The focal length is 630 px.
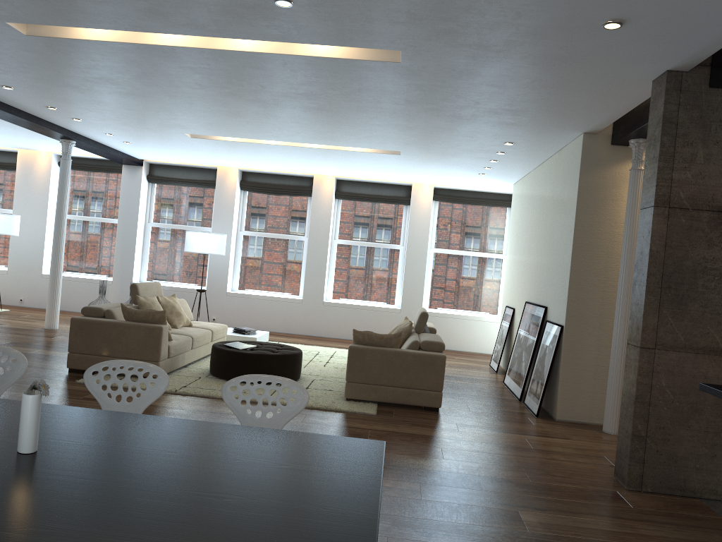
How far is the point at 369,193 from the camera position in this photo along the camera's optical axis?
11900mm

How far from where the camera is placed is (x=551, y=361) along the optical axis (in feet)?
21.6

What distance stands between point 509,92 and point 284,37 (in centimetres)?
199

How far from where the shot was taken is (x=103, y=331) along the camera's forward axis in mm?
6564

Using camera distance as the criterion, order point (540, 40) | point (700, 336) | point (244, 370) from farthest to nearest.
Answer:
1. point (244, 370)
2. point (700, 336)
3. point (540, 40)

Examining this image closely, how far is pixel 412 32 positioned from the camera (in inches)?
164

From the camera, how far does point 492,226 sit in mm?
11837

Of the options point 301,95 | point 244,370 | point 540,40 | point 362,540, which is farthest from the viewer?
point 244,370

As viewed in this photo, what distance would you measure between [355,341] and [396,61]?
2943 mm

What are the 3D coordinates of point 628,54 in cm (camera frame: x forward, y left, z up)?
(420, -180, 145)

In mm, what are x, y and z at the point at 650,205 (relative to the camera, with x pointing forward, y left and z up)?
(4499, -2083, 469)

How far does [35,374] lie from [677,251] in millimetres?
6018

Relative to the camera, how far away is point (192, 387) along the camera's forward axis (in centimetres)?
639

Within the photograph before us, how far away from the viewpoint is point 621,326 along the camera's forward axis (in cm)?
612

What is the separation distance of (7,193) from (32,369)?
7317 mm

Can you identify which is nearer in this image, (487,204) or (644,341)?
(644,341)

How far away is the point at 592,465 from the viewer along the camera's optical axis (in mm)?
4998

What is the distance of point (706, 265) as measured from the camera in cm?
441

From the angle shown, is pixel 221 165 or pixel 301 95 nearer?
pixel 301 95

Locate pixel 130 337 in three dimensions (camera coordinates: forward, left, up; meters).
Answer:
(6.55, 2.42, -0.70)

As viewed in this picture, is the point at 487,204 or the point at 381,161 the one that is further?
the point at 487,204

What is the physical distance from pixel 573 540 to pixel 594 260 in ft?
11.8

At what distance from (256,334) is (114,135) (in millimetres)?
3666
